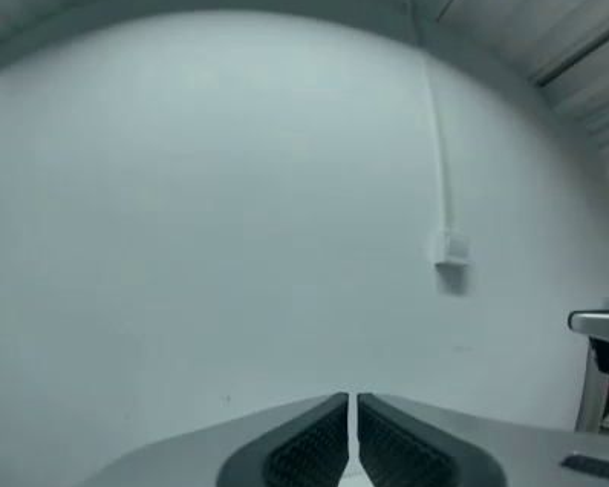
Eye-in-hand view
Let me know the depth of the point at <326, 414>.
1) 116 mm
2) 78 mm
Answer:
2
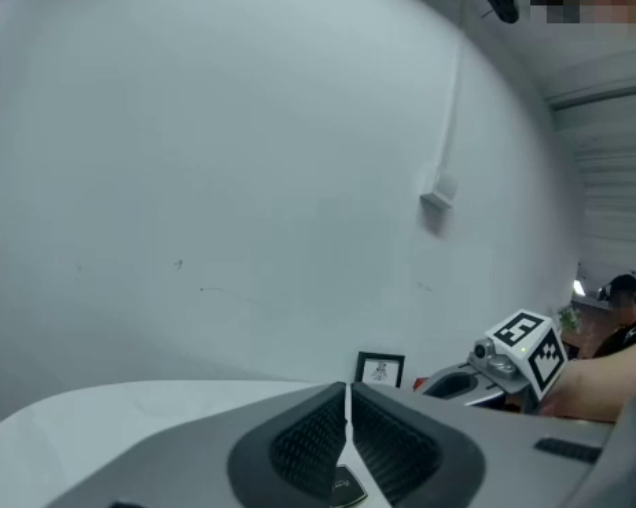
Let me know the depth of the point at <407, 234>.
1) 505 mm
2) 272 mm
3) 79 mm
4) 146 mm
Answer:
1
